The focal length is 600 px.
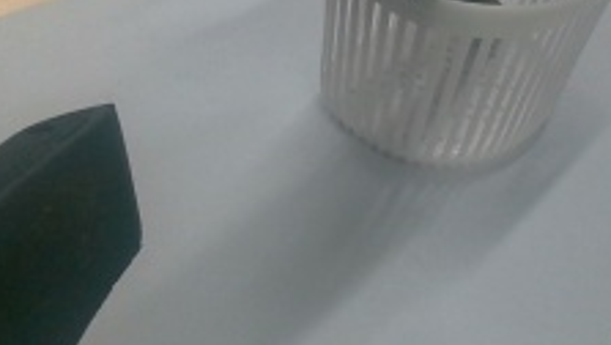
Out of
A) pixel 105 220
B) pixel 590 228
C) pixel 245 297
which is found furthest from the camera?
pixel 590 228

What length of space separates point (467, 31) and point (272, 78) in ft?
0.41

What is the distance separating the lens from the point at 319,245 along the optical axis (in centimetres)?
23.6

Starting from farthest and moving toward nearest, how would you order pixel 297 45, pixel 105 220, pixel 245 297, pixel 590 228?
pixel 297 45
pixel 590 228
pixel 245 297
pixel 105 220

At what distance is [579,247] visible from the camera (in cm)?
24.0

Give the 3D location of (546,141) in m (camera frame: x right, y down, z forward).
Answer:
(0.118, -0.016, 0.278)

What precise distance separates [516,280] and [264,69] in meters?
0.16

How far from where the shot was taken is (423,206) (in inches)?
9.85

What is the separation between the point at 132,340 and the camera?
20.9 cm

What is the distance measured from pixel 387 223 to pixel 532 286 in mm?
64

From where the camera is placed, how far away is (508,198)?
0.833 ft

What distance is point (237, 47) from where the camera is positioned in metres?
0.31

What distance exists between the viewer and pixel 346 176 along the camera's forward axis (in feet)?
0.85

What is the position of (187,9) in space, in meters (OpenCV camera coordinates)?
(-0.060, -0.085, 0.322)

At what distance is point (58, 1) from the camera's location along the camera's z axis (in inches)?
12.59

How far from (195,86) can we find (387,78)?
103 mm

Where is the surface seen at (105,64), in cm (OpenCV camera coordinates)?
(-9.2, -5.1, 29.4)

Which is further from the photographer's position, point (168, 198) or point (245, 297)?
point (168, 198)

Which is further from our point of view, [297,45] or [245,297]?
[297,45]

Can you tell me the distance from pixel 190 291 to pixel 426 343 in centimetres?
8.8

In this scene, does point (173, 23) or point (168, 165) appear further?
point (173, 23)

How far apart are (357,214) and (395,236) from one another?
0.02 meters

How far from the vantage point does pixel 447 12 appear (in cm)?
18.7
